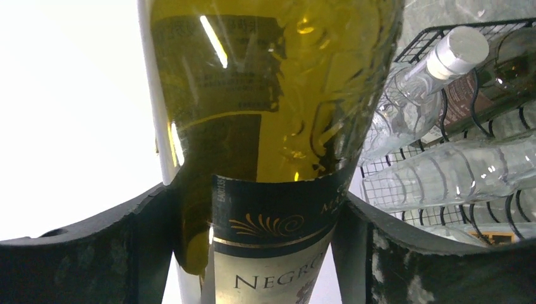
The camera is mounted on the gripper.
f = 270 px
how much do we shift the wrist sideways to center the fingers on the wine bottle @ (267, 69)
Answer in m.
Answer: 0.006m to the right
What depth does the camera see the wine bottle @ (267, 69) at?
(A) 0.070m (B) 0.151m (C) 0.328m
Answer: A
